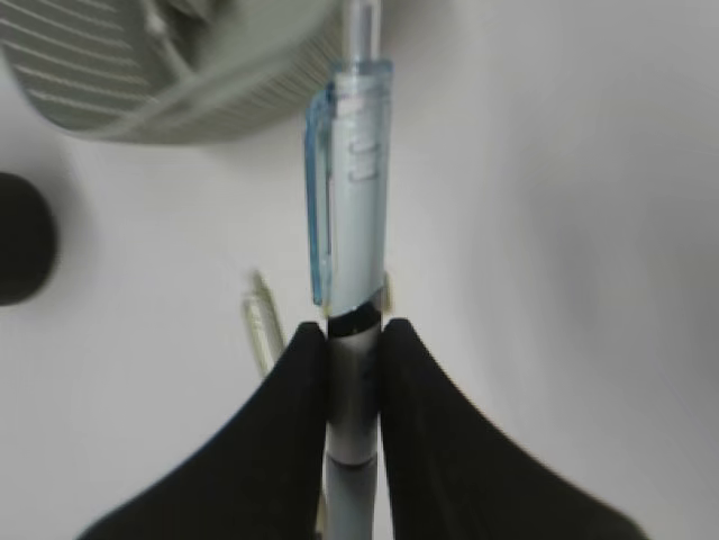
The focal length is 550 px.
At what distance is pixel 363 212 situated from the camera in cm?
9.8

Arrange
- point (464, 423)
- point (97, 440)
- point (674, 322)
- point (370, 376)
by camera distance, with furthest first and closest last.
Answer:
point (97, 440) → point (674, 322) → point (370, 376) → point (464, 423)

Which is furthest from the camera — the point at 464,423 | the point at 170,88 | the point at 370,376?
the point at 170,88

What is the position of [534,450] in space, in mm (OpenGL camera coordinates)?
(81, -95, -261)

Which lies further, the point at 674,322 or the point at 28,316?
the point at 28,316

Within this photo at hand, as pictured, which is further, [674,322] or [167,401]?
[167,401]

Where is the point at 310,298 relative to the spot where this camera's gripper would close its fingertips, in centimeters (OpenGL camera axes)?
(-2.5, 0.0, -16.2)

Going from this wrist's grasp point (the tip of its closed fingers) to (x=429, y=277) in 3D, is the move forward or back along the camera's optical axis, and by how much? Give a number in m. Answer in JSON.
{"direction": "forward", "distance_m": 0.148}

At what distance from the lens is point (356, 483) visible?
119mm

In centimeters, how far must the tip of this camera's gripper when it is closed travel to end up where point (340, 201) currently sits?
4.1

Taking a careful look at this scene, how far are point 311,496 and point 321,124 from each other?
0.061 metres

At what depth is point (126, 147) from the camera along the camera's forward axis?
303 millimetres

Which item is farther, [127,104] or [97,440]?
[97,440]

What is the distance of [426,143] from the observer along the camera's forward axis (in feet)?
0.876

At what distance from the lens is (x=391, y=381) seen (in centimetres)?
9.7

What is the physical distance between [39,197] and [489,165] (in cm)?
24.9

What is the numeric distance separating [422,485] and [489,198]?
209 mm

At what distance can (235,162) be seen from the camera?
28.9cm

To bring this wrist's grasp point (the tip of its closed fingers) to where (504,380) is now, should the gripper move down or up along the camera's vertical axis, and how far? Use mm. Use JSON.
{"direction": "down", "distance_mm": 37}

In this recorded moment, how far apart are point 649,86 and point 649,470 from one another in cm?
17.1

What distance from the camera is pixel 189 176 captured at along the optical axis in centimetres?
29.5

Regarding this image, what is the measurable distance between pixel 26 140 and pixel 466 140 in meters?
0.247

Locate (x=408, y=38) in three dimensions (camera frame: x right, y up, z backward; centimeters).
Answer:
(2.3, 10.1, -26.6)

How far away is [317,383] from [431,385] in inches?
0.77

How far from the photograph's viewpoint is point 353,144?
0.094m

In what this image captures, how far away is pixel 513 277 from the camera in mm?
260

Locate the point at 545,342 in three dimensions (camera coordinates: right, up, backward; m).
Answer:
(0.086, -0.044, -0.258)
